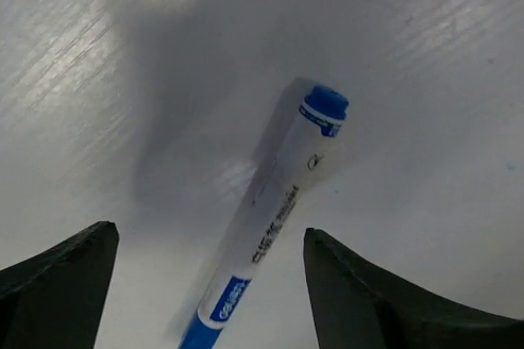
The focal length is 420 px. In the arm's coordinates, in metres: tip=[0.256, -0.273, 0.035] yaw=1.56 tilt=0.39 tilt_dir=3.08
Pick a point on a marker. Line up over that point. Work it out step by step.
Marker: at (322, 113)
Where the gripper would land: (208, 206)
Offset right in the image ≈ 0.038 m
Offset up in the image ≈ 0.043 m
Image right, in the arm's axes = (cos(yaw), sin(yaw)) = (cos(1.56), sin(1.56)) = (0.011, 1.000)
Image up, in the arm's axes = (-sin(yaw), cos(yaw)) = (-1.000, 0.011)
Move = offset right * image right + offset up * image up = 0.038 * (0.011, 1.000) + 0.043 * (-1.000, 0.011) = (-0.043, 0.038) m
Goal = tip + move = (0.256, -0.273) + (-0.043, 0.038) = (0.213, -0.235) m
Distance to move = sqrt((-0.043)^2 + 0.038^2) = 0.057 m
Lined up already (within 0.02 m)? 0.057 >= 0.02, so no
